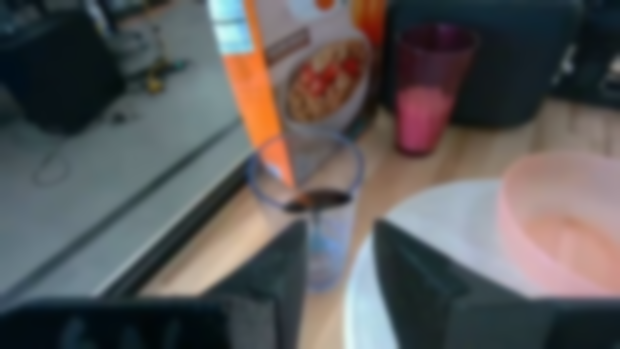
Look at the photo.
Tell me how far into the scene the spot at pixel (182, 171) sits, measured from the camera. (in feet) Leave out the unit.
5.7
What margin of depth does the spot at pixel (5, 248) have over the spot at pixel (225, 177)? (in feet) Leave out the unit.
3.3
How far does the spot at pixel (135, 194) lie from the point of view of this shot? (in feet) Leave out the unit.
5.3
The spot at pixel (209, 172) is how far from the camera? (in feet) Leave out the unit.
5.6
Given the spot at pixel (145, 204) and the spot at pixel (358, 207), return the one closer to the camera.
spot at pixel (358, 207)
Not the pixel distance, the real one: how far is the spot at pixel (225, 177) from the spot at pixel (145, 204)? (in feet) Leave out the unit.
4.5
